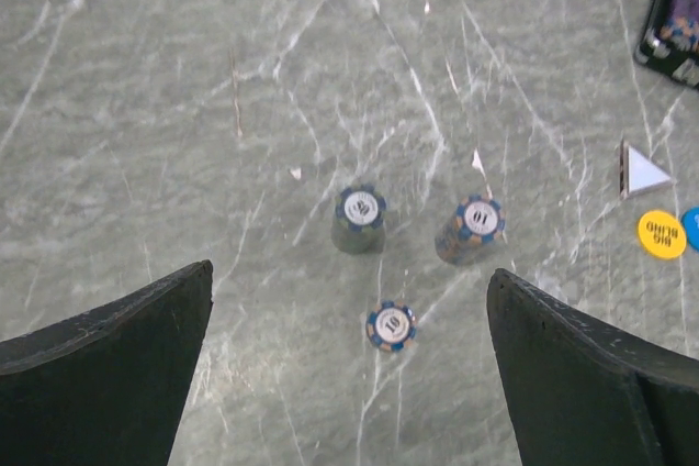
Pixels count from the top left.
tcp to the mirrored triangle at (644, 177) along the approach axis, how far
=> 26 cm
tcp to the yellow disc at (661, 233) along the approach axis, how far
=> 20 cm
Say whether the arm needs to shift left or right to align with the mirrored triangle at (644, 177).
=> right
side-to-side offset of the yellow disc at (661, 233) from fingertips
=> 29 cm right
